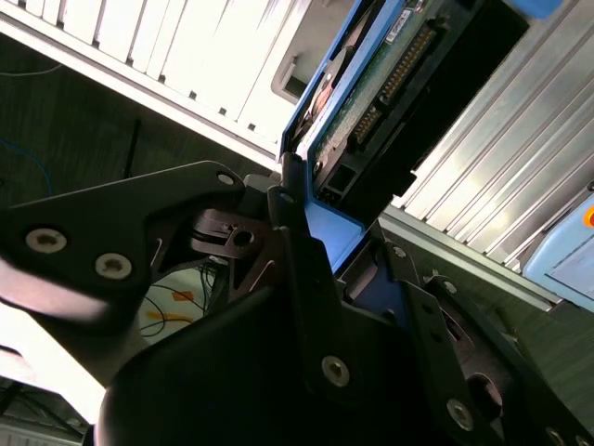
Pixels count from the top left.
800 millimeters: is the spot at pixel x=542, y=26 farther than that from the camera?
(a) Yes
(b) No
b
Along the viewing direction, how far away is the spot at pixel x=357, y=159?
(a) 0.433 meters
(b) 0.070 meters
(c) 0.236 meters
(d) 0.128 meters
d
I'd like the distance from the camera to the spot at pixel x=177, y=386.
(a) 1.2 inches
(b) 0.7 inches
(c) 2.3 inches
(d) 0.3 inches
c
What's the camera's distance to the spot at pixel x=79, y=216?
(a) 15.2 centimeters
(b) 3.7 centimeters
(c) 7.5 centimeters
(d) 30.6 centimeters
c
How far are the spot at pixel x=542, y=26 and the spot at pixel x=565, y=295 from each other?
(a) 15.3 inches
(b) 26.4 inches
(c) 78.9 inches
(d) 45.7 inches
a
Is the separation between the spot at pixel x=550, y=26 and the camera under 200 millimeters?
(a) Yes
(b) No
b
